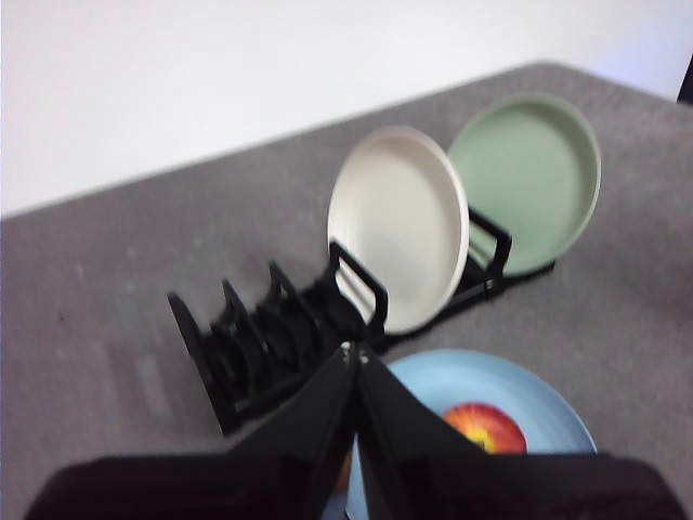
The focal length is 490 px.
**Question:** If you faced the camera, which of your ears, right or left, would be farther from the green plate @ (525, 154)?
**Answer:** Right.

**Question:** Would the left arm have the shorter reach to the apple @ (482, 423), if arms stood at the photo's left and right edges?
**Answer:** No.

